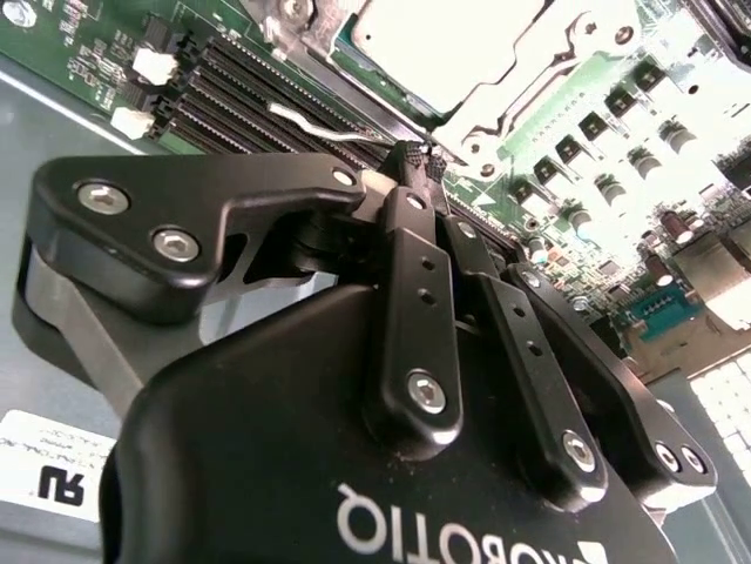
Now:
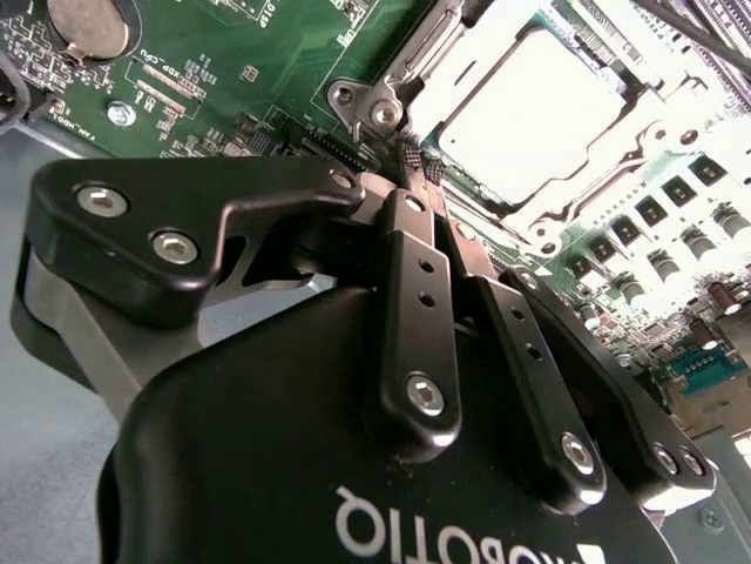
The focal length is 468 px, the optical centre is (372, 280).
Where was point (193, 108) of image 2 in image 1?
[95, 6]
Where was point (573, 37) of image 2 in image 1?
out of view
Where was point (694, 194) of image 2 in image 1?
[634, 103]
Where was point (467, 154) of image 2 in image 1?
[385, 53]
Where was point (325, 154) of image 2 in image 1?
[239, 58]
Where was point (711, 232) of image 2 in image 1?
[658, 151]
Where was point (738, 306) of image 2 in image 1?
[691, 234]
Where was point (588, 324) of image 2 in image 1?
[535, 258]
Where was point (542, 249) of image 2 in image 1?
[482, 172]
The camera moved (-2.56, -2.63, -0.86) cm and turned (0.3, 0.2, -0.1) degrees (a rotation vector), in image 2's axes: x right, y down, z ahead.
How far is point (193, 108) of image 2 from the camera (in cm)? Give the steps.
Same point in image 1: (95, 6)
Lens distortion: small
With the camera's turn undone = (95, 6) rotated by (-0.3, -0.2, 0.1) degrees = (94, 8)
Disparity in y = 8 − 108 = -100 px
Pixels from centre = 8 − 280 = -272 px
Depth = (focal length × move down − pixels from centre × move ahead) / disparity = (468 × (-2.63) − (-272) × (-0.86)) / (-100) = (-1230.84 − 233.92) / (-100) = -1464.76 / (-100) = 14.6 cm
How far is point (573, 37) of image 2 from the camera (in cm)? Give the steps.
Same point in image 1: out of view, so can't triangulate
Estimated depth ≈ 12.5 cm
